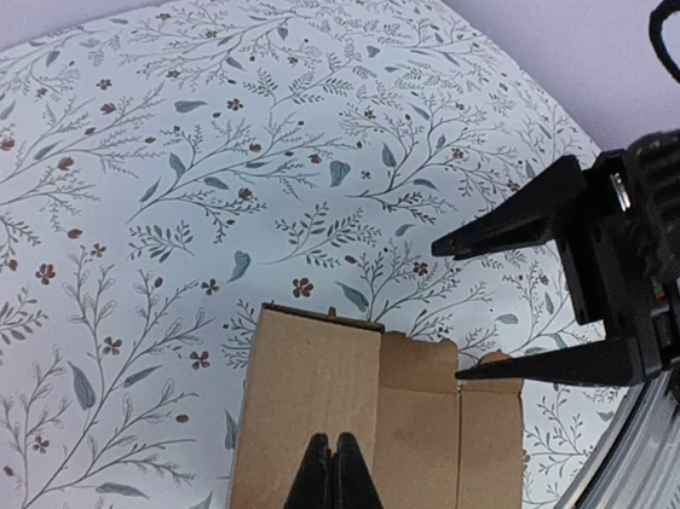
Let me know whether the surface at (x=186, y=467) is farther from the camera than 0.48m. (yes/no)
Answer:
no
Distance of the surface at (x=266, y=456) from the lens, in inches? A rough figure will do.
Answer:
It's 6in away.
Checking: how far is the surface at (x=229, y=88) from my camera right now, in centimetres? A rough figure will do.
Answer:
Close to 39cm.
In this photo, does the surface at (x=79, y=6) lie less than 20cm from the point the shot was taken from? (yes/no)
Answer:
no
